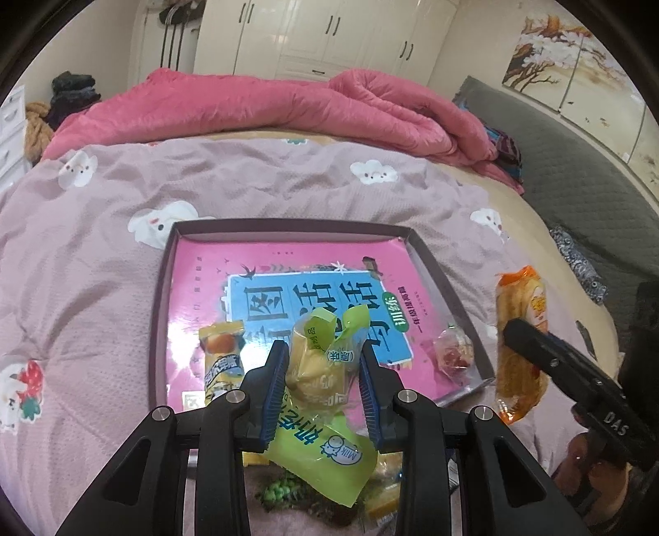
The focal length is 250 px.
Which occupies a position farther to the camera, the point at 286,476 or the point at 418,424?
the point at 286,476

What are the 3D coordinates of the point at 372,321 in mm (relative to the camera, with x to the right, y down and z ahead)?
(48, 39, 250)

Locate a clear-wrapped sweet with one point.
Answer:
[453, 355]

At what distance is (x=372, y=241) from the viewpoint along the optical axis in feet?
1.067

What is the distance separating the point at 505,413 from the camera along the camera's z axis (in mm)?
116

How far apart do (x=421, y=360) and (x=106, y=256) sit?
13.56 inches

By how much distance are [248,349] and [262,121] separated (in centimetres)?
57.1

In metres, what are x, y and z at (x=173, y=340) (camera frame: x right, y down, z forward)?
(-0.126, 0.048, 0.181)

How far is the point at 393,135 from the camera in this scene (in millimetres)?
645

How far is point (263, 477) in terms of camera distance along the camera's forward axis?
135mm

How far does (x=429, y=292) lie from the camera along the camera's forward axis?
11.52 inches

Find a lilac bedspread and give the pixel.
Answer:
[82, 256]

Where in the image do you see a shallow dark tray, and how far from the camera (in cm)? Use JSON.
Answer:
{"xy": [163, 289], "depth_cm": 19.1}

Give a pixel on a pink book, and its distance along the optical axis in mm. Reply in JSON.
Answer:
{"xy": [206, 280], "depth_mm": 228}

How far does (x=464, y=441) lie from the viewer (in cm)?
6.1

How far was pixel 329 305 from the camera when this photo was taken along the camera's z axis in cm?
24.8

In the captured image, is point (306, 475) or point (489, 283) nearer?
point (306, 475)

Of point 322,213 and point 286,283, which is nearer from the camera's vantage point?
point 286,283

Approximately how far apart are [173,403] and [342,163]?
439 millimetres

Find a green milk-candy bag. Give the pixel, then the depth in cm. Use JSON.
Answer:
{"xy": [325, 417], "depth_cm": 10.2}

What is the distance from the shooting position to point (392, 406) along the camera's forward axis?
75mm

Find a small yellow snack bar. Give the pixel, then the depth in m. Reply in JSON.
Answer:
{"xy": [223, 359], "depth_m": 0.163}

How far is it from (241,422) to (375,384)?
1.91 inches
